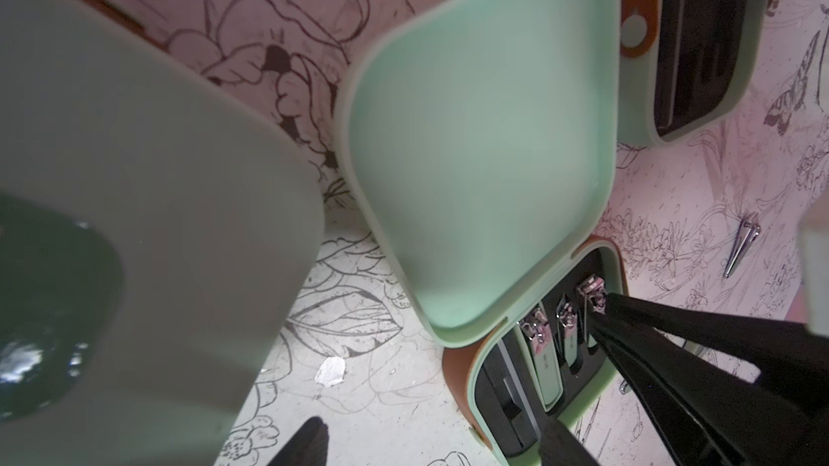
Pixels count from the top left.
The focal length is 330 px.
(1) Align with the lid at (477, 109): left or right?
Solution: For the lid at (477, 109), it's right.
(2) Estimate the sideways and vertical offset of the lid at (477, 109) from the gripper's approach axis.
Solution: The gripper should go 1.4 cm right and 7.7 cm up.
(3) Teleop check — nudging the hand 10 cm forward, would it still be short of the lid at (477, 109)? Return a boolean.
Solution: false
